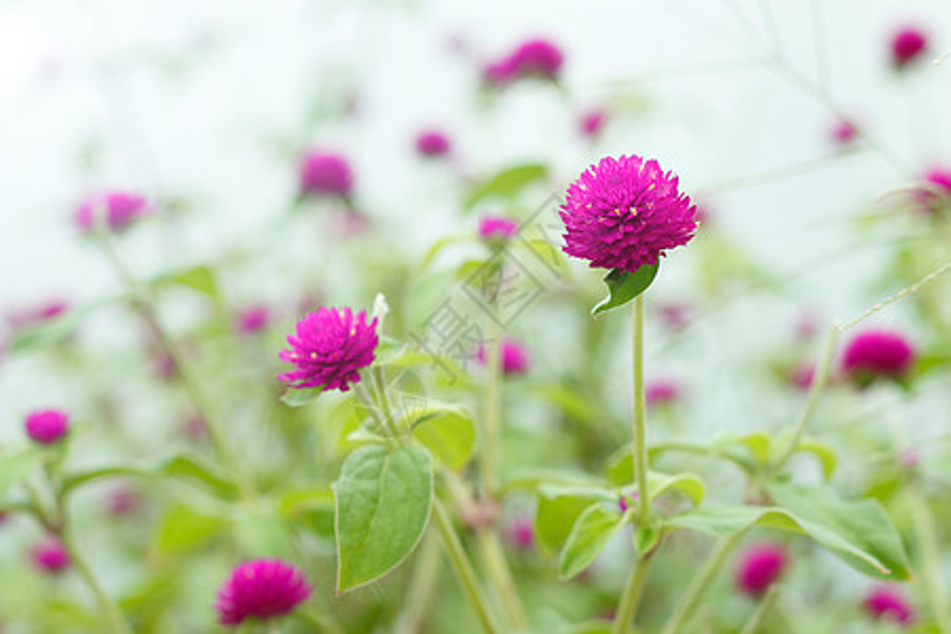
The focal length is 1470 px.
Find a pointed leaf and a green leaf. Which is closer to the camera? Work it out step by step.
Pointed leaf: at (626, 286), depth ≈ 22.3 cm
Green leaf: at (816, 523), depth ≈ 24.8 cm
Comparison: 22.3 < 24.8
Closer to the camera: pointed leaf
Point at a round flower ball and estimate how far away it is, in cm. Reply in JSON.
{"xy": [626, 214], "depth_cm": 22.4}
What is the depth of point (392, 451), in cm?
24.1
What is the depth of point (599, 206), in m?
0.226
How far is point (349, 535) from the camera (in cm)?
22.6
